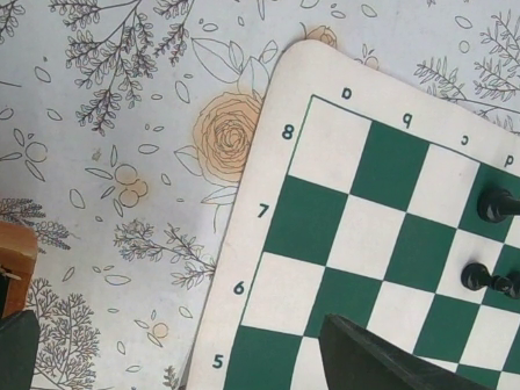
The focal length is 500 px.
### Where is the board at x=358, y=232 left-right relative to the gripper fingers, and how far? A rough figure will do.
3 inches right.

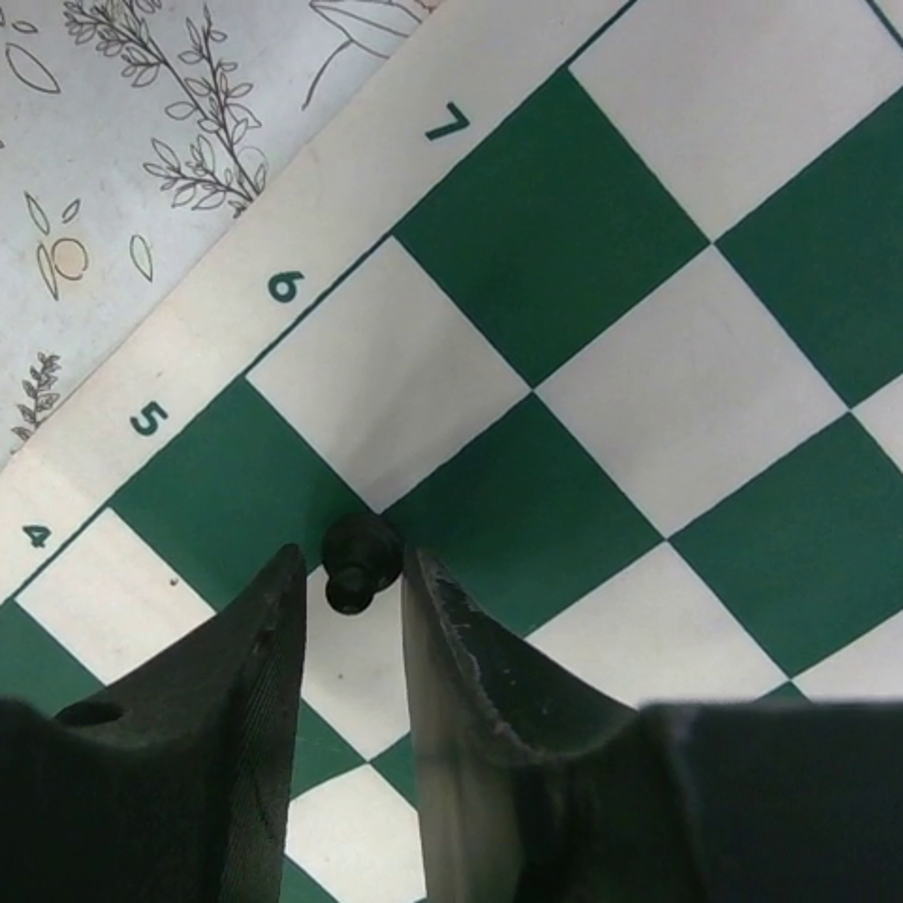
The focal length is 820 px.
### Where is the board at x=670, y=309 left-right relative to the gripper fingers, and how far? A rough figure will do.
2 inches right.

